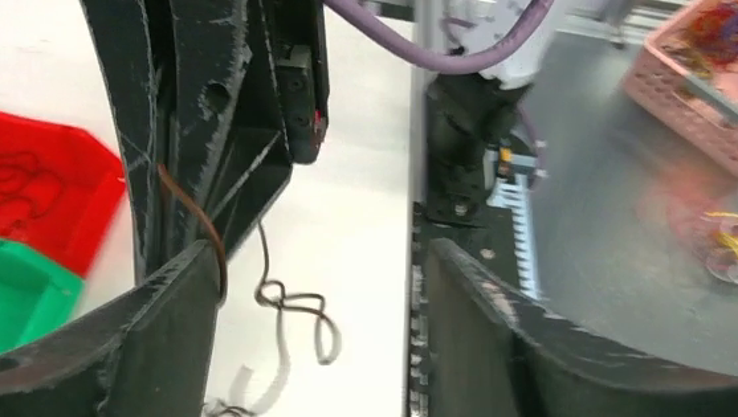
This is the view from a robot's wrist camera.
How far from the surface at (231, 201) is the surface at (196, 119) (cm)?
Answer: approx. 3.8 cm
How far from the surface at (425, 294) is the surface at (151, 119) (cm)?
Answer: approx. 44.3 cm
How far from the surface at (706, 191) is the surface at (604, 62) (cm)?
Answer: approx. 22.1 cm
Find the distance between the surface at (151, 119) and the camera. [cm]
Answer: approx. 16.0 cm
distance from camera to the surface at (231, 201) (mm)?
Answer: approx. 191 mm
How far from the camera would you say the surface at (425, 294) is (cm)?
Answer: approx. 57.3 cm
